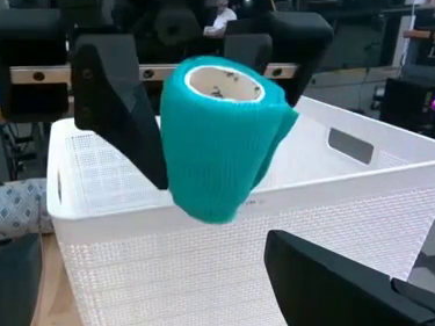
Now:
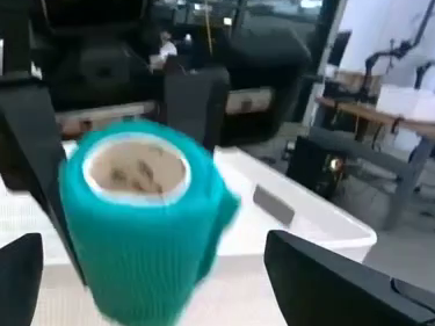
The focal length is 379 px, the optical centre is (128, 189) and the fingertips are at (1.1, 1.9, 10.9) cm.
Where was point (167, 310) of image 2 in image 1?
[237, 188]
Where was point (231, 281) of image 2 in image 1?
[305, 213]
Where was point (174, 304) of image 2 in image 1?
[243, 183]
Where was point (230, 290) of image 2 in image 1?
[308, 221]
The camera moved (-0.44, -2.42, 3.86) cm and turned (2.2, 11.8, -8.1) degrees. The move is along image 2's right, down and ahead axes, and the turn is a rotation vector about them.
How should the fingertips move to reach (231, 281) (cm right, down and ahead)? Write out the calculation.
Match in image 1: (305, 213)
Lens distortion: small
With the camera's turn undone = (305, 213) rotated by (-2.2, -11.8, 8.1) degrees = (212, 243)
Shift in y = 243 − 281 = -38 px
Pixels from centre = 243 − 189 = 54 px
Depth = (focal length × move down − pixels from centre × move ahead) ÷ shift = (379 × (-2.42) − 54 × 3.86) ÷ (-38) = (-917.18 − 208.44) ÷ (-38) = -1125.62 ÷ (-38) = 29.6 cm
Right of the camera = (x − centre x) × depth ÷ focal length = (231 − 128) × 29.6 ÷ 379 = 8.0 cm
Down from the camera = (y − centre y) × depth ÷ focal length = (281 − 189) × 29.6 ÷ 379 = 7.2 cm
From the fingertips = (right, down, depth) − fingertips = (8.0, 7.2, 29.6) − (1.1, 1.9, 10.9) = (6.9, 5.3, 18.7) cm
Between the fingers? no
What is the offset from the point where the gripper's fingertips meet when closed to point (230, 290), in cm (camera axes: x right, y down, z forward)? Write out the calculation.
Match in image 1: (308, 221)
Lens distortion: small
With the camera's turn undone = (308, 221) rotated by (-2.2, -11.8, 8.1) degrees = (214, 251)
Shift in y = 251 − 290 = -39 px
Pixels from centre = 251 − 189 = 62 px
Depth = (focal length × move down − pixels from centre × move ahead) ÷ shift = (379 × (-2.42) − 62 × 3.86) ÷ (-39) = (-917.18 − 239.32) ÷ (-39) = -1156.5 ÷ (-39) = 29.7 cm
Right of the camera = (x − centre x) × depth ÷ focal length = (230 − 128) × 29.7 ÷ 379 = 8.0 cm
Down from the camera = (y − centre y) × depth ÷ focal length = (290 − 189) × 29.7 ÷ 379 = 7.9 cm
From the fingertips = (right, down, depth) − fingertips = (8.0, 7.9, 29.7) − (1.1, 1.9, 10.9) = (6.9, 6.0, 18.8) cm
Between the fingers? no
